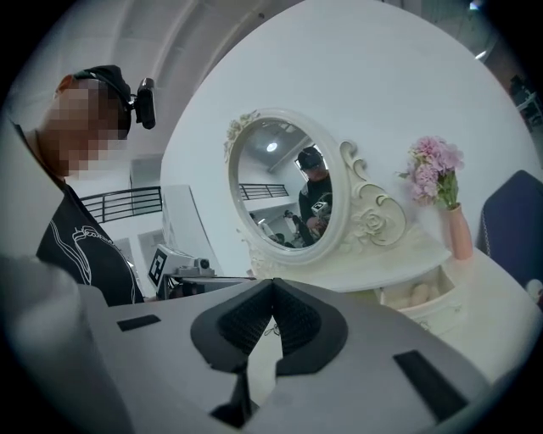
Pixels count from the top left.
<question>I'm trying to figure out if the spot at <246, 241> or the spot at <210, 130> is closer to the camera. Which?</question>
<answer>the spot at <246, 241></answer>
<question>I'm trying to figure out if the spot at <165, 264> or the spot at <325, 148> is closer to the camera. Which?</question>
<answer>the spot at <165, 264></answer>
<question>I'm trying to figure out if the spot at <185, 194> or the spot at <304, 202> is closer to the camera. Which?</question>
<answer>the spot at <304, 202></answer>
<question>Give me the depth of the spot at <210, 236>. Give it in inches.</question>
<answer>about 40.0 in</answer>
